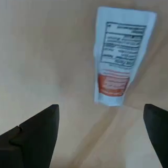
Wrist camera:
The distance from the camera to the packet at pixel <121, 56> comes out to 0.091 meters.
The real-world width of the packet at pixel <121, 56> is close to 0.027 meters.
